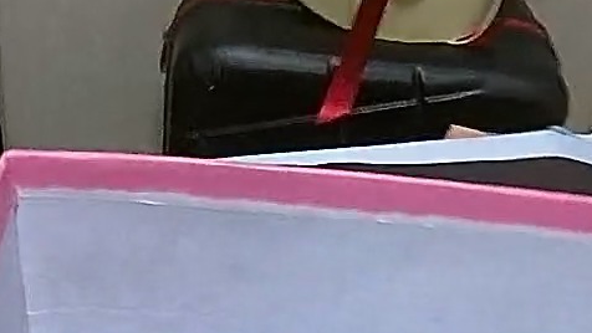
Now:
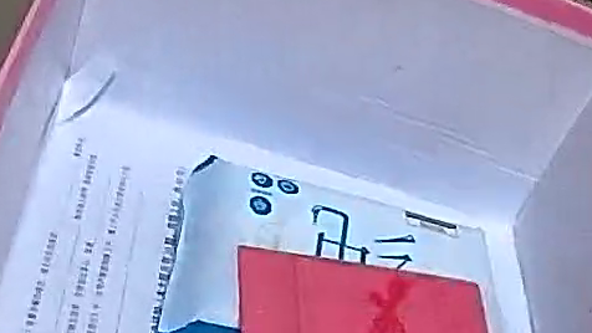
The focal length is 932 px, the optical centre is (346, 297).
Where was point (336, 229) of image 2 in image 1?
out of view
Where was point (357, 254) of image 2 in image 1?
out of view
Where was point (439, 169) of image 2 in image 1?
out of view
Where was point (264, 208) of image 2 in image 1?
out of view
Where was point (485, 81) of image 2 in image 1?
[552, 316]
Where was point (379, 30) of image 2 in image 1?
[405, 288]
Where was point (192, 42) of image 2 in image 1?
out of view
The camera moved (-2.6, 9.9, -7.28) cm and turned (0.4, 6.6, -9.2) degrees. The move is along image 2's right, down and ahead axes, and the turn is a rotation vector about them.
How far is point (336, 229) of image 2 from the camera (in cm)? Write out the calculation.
Match in image 1: out of view, so can't triangulate
Depth ≈ 33.6 cm
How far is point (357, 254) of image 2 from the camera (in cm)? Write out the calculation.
Match in image 1: out of view, so can't triangulate
Depth ≈ 33.3 cm
